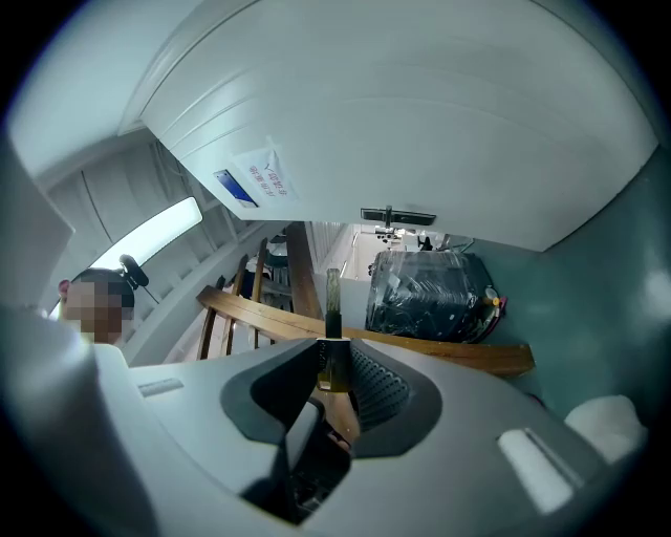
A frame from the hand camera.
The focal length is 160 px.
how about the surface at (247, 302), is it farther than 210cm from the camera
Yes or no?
No
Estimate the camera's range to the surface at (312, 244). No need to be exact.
Approx. 324cm
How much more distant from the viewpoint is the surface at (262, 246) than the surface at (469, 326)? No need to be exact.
Approx. 62cm
